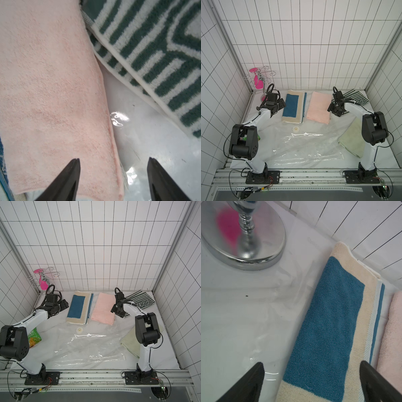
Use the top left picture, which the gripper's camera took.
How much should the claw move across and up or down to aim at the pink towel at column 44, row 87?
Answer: Adjust 92mm to the left and 38mm up.
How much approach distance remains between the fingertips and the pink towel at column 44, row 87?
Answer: 73mm forward.
